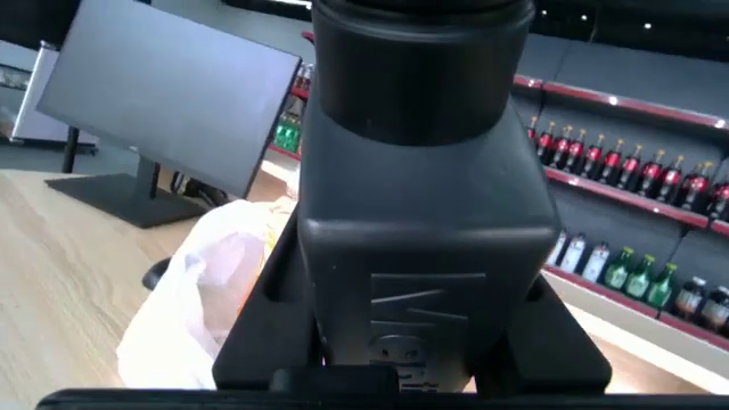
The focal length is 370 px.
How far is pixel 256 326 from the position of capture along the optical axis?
0.076m

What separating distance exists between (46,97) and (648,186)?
7.659 feet

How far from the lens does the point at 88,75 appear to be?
76.8cm

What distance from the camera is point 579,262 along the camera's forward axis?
5.988 ft

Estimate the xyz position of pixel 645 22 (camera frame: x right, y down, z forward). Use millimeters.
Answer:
(1624, -1056, 2153)

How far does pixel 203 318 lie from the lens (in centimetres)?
44.6

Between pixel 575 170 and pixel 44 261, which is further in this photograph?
pixel 575 170

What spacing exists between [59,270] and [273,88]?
0.440m

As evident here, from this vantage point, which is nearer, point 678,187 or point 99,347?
point 99,347

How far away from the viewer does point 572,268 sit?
1.809 meters

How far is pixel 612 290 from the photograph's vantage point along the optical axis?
1.699 meters

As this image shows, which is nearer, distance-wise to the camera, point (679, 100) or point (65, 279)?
point (65, 279)

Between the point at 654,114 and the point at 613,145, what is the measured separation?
224 millimetres

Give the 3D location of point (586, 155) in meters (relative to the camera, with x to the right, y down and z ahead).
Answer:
(1.204, -0.271, 2.021)

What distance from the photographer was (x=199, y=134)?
72.4cm

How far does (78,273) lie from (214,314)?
19.7 cm

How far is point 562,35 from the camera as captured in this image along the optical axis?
2.430 m
